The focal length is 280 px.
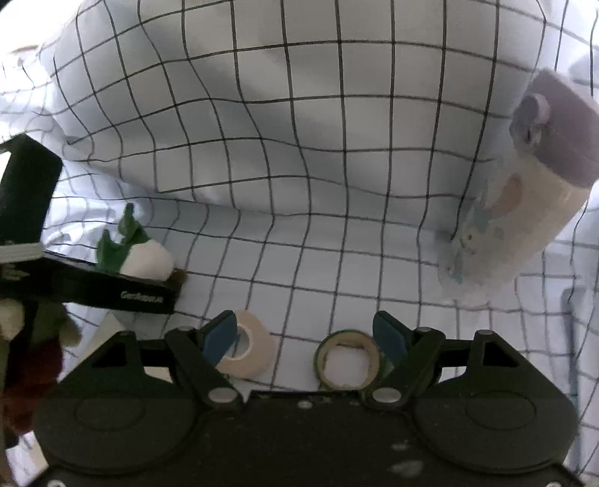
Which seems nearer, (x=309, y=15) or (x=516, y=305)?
(x=309, y=15)

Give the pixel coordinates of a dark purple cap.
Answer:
(565, 128)

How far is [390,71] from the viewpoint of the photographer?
150 millimetres

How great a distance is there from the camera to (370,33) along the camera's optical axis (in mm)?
133

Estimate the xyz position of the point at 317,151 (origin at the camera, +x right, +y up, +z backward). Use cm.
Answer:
(0.8, 7.0, -20.1)

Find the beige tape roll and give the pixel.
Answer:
(245,356)

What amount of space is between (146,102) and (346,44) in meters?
0.160

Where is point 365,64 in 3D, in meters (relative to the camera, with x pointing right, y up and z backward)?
(0.037, 0.116, -0.149)

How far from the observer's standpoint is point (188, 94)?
0.575ft

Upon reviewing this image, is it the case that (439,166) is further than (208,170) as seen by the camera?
No

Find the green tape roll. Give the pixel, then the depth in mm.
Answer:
[346,362], 185 mm

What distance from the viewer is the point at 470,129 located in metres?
0.162

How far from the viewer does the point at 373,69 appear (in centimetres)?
15.1

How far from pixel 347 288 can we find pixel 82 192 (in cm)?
30.7

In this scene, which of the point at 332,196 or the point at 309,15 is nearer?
the point at 309,15

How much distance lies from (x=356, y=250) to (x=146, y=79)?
0.224 meters

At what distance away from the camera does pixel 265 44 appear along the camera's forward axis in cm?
14.5

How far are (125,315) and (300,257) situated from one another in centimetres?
16.8

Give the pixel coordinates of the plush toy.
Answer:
(144, 259)

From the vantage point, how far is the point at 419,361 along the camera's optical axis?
67 millimetres

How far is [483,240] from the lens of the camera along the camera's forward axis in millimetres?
147
